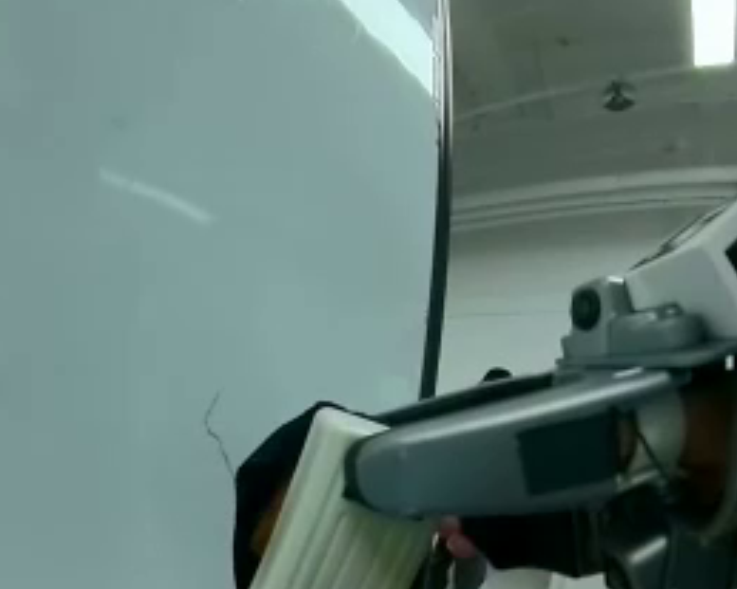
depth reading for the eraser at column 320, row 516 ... 12.9 cm.
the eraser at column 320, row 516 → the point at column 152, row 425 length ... 7.3 cm.
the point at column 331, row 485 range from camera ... 13.1 cm.
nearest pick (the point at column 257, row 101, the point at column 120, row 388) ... The point at column 120, row 388.
